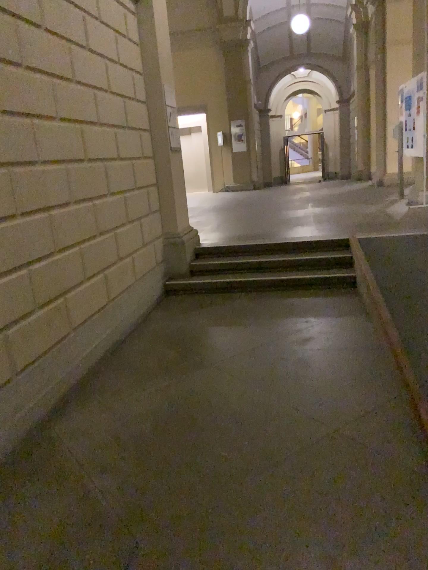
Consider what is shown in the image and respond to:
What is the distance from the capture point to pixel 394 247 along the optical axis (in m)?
4.82

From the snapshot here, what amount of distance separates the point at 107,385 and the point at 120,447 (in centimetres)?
79

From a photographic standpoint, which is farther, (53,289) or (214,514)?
(53,289)

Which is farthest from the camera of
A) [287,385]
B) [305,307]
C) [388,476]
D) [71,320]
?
[305,307]

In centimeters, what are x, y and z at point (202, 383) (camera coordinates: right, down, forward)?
(-7, 68, 310)

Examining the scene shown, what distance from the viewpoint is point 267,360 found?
11.0 feet

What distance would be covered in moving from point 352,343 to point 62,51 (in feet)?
9.51

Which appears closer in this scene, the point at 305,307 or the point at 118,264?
the point at 118,264

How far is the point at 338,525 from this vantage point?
1.81 meters

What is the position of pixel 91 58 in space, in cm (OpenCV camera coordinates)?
(-95, -173, 369)

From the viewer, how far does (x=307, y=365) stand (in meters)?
3.21

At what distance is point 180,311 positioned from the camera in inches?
181

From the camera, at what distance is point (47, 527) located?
1.94 metres

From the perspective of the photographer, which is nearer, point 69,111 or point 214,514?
point 214,514

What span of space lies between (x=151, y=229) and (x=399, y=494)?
3.64 meters

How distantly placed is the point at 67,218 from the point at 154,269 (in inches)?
73.4

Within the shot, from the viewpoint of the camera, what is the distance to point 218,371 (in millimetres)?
3240

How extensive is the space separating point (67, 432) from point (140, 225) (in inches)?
96.0

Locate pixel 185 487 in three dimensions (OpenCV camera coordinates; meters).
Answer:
(-0.12, 0.93, 2.10)

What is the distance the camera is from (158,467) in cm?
225

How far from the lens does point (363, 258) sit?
4.53 m

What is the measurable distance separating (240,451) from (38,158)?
204cm

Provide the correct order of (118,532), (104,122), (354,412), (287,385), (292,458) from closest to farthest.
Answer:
1. (118,532)
2. (292,458)
3. (354,412)
4. (287,385)
5. (104,122)
